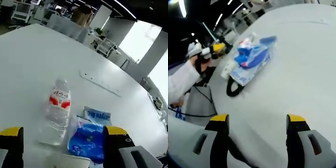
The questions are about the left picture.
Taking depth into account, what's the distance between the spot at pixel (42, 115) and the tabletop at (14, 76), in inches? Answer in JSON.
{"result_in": 5.3}

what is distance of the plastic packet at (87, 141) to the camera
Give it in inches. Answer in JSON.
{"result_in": 7.2}

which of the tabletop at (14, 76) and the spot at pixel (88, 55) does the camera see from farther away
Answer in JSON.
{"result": "spot at pixel (88, 55)"}

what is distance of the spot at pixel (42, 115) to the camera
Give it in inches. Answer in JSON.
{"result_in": 7.9}

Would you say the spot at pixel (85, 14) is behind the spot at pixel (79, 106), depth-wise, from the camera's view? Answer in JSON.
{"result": true}

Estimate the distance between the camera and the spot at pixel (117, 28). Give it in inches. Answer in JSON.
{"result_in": 183.9}

